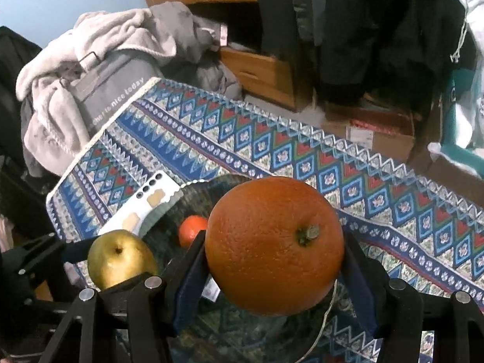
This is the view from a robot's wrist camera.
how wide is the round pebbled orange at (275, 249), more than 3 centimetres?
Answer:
Yep.
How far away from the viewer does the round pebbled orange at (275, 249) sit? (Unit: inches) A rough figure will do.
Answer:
3 inches.
